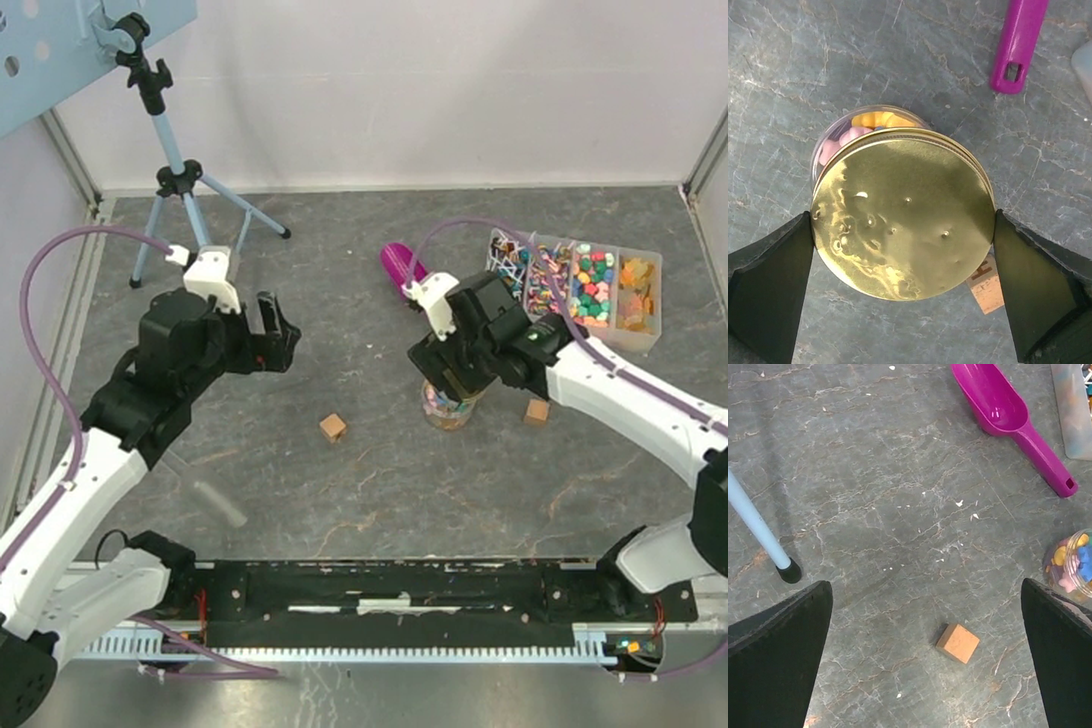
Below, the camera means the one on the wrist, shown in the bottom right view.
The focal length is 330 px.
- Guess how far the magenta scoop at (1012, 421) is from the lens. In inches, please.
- Close to 16.4 inches.
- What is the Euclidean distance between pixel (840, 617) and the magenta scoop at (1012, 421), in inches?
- It's about 12.6 inches.
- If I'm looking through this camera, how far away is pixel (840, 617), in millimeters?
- 344 millimeters or so.
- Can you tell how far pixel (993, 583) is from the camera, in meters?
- Looks like 0.385 meters.
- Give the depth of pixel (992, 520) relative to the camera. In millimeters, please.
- Maybe 406 millimeters.
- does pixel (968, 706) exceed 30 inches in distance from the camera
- no
